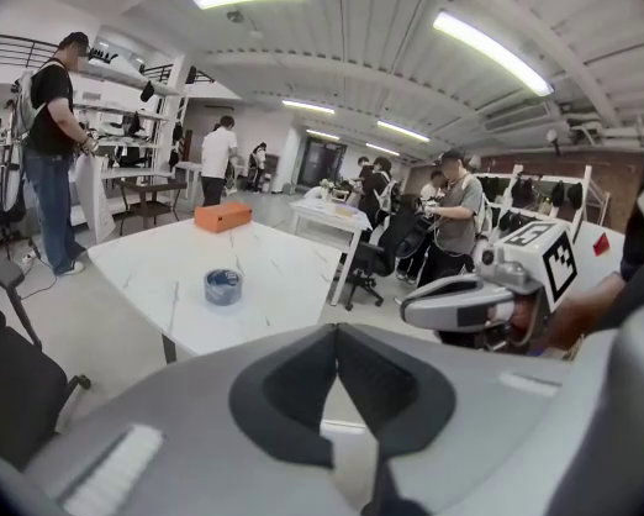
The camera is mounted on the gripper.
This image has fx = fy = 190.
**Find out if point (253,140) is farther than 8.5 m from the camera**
No.

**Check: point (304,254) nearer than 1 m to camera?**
Yes.

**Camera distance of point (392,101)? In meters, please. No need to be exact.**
Approximately 2.7 m.

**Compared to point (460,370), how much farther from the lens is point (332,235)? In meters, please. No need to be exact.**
Approximately 1.6 m.

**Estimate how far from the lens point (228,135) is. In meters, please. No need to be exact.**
Approximately 1.9 m.

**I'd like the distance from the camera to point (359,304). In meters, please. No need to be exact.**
Approximately 1.8 m.

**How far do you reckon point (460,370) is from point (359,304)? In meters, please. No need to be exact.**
Approximately 1.9 m.

